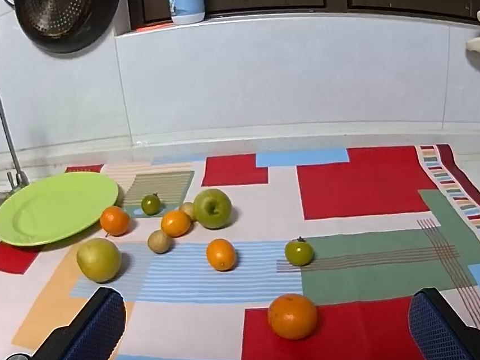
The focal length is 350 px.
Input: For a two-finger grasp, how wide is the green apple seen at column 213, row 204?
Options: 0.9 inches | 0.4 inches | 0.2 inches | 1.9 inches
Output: 1.9 inches
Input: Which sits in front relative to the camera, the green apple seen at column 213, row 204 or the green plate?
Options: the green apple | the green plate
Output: the green apple
